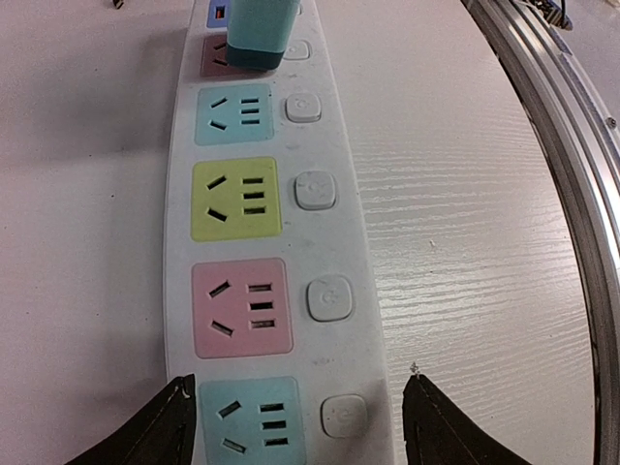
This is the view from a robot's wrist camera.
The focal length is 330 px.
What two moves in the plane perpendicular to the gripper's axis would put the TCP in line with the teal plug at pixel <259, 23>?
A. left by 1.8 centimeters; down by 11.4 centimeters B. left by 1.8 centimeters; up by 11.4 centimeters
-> B. left by 1.8 centimeters; up by 11.4 centimeters
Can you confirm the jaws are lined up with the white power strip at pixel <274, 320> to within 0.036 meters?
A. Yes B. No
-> A. Yes
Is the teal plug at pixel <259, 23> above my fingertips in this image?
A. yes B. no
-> A. yes
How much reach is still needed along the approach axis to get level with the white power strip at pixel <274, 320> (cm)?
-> 2.3 centimeters.
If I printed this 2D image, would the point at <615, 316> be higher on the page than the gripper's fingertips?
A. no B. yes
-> B. yes
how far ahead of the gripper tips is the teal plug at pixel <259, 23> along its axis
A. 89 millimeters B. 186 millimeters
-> A. 89 millimeters
